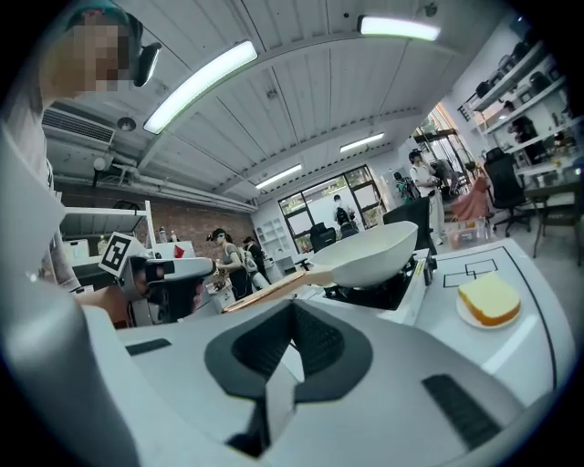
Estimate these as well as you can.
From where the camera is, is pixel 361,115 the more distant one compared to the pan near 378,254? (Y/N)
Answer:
Y
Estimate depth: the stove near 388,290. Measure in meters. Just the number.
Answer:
0.26
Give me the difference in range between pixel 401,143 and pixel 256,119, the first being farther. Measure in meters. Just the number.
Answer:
1.51
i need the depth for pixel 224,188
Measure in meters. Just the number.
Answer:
3.00
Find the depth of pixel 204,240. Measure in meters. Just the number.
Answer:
2.51
